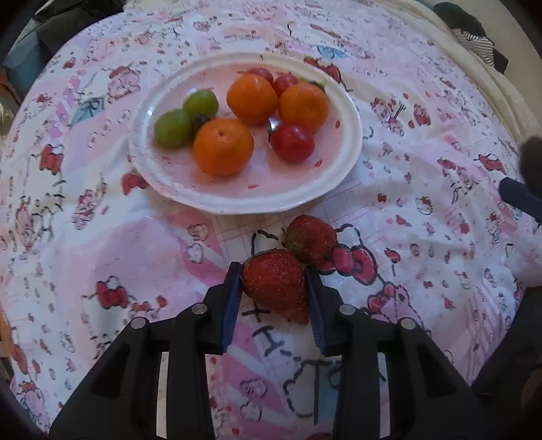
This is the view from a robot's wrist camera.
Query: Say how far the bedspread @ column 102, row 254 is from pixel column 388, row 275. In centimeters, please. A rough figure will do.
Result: 20
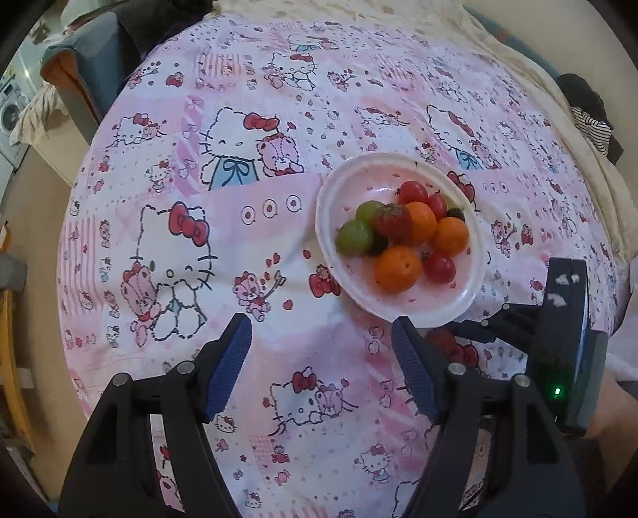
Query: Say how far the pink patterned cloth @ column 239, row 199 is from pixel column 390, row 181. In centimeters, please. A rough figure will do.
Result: 17
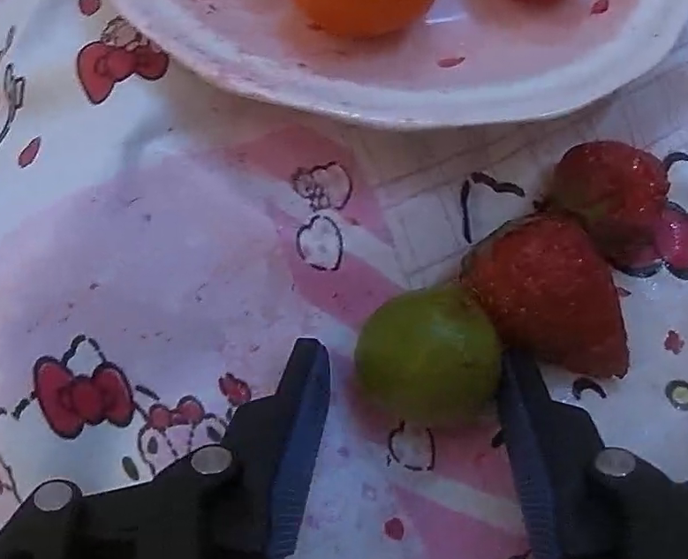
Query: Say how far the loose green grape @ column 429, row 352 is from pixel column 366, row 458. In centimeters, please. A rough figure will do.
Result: 3
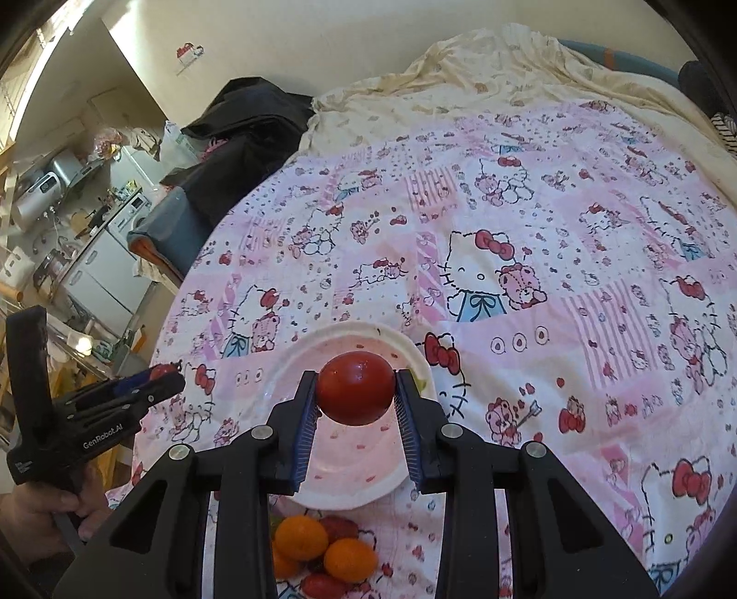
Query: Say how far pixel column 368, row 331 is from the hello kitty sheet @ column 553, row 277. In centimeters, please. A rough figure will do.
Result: 21
